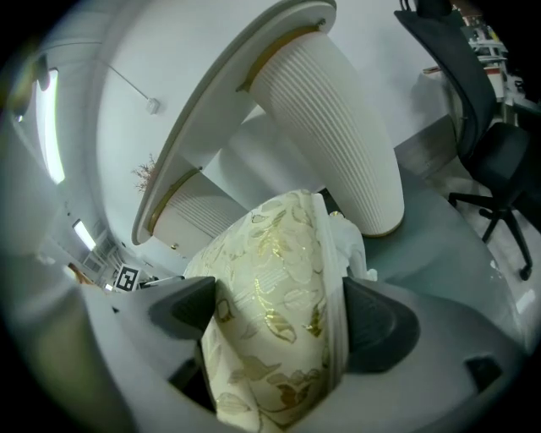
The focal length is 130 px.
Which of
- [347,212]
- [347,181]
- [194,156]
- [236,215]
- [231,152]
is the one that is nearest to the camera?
[347,181]

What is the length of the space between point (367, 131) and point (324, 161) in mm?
140

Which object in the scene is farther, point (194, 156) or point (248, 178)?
point (248, 178)

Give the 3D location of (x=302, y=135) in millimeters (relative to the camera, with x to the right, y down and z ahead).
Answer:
(73, -208, 302)

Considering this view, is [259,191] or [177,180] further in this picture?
[259,191]

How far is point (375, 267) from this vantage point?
41.7 centimetres

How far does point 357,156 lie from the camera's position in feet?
0.909

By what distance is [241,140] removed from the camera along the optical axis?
0.686m

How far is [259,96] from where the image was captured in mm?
255

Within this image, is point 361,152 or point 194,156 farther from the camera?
point 194,156

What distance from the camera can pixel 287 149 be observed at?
705 mm

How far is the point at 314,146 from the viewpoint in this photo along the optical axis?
1.023 ft

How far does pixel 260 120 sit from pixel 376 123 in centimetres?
58.5

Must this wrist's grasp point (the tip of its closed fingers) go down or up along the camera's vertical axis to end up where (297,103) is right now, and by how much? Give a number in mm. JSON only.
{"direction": "up", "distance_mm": 299}

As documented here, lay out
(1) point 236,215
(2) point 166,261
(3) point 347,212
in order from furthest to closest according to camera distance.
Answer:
(2) point 166,261 → (1) point 236,215 → (3) point 347,212

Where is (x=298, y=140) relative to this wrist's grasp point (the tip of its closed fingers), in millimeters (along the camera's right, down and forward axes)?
(75, -260, 220)

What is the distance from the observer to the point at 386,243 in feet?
1.428

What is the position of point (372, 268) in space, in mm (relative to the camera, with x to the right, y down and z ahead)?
(403, 224, 426)

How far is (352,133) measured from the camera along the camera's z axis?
9.50 inches

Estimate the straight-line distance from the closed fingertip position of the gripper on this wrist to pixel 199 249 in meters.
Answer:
0.510

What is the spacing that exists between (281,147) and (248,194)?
0.407 metres

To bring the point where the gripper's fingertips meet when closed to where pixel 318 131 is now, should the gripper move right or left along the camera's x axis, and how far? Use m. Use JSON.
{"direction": "right", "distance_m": 0.112}

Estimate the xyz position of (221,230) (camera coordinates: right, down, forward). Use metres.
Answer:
(-0.227, 0.070, 0.521)

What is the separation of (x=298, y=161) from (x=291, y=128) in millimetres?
468

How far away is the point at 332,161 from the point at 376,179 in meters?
0.147

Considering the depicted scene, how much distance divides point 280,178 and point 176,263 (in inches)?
97.45

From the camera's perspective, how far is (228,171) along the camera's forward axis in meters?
0.818
